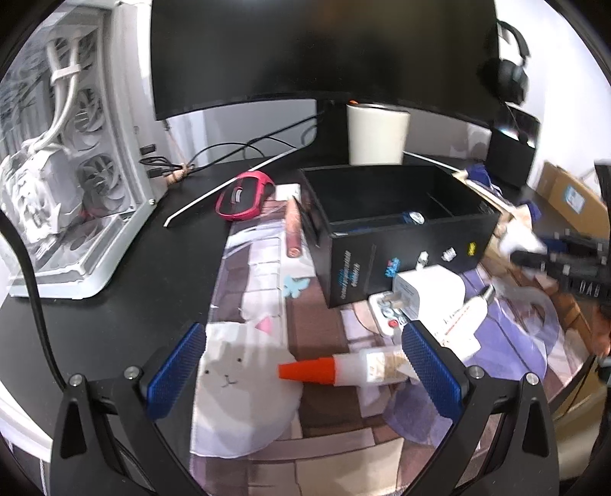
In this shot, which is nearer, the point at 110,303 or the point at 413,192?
the point at 110,303

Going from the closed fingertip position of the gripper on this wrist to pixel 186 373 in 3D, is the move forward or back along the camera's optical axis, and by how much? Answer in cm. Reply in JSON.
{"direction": "back", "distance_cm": 5.0}

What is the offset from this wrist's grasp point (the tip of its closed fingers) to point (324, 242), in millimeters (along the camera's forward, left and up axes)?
(29, -15, 43)

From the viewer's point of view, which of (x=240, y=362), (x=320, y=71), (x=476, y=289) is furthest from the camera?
(x=320, y=71)

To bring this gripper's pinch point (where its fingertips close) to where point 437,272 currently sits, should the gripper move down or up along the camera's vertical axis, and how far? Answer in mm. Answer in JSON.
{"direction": "up", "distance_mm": 21}

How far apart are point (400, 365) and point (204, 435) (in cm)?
13.6

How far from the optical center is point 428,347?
0.08 meters

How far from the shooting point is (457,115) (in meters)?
0.30

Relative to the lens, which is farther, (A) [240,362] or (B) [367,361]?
(A) [240,362]

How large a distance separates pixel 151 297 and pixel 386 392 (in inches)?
9.09

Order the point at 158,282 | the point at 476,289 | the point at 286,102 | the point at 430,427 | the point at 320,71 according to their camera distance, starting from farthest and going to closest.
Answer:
the point at 286,102, the point at 320,71, the point at 158,282, the point at 476,289, the point at 430,427

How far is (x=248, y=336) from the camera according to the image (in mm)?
171

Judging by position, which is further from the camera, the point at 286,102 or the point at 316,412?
the point at 286,102

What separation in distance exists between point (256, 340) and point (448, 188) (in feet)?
0.85

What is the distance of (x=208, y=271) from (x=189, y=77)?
281 millimetres

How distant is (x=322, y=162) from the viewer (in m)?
0.44

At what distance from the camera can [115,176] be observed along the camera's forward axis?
0.861 ft

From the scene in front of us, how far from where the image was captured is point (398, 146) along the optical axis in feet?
0.88

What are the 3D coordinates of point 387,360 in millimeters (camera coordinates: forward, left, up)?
(129, -52, -66)

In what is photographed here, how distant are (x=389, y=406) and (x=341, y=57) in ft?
1.30

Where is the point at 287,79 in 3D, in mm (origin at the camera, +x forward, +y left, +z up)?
(262, 23, 245)

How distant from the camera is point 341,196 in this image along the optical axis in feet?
0.82

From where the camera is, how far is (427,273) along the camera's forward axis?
161 mm

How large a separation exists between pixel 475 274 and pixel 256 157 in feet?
1.62

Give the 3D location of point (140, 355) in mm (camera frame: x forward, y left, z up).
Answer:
(152, 141, -87)

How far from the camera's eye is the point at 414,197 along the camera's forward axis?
268mm

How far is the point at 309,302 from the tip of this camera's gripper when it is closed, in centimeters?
6.4
